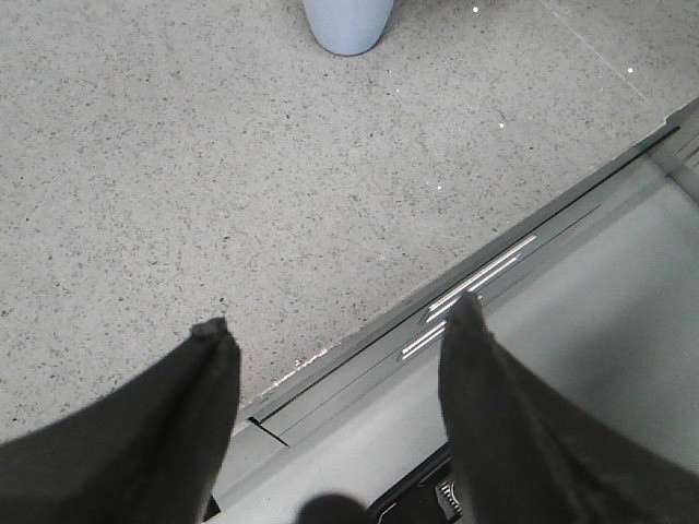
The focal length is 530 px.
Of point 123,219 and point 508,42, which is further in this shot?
point 508,42

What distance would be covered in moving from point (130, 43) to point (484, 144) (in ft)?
0.91

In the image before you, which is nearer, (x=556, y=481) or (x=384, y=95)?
(x=556, y=481)

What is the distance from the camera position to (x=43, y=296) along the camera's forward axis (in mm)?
331

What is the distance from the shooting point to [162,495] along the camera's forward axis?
0.265 feet

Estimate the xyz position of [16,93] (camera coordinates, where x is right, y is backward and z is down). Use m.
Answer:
(-0.241, -0.391, -0.105)

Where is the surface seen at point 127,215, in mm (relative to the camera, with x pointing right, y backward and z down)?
(-147, -354, -15)

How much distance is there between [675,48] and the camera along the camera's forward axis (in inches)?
16.79

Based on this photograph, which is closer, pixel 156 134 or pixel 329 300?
pixel 329 300

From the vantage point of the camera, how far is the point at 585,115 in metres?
0.40

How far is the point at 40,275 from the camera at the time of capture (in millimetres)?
336

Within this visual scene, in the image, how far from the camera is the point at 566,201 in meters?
0.39

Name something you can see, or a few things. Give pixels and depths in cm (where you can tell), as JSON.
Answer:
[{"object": "cup", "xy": [346, 23], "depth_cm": 37.6}, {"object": "metal rail", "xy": [482, 280]}]

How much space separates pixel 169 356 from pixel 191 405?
0.036ft

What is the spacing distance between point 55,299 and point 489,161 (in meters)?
0.30

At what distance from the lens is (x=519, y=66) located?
0.41m

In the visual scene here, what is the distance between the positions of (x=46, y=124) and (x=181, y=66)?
0.10 meters

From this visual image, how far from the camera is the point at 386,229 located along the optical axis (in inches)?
14.01
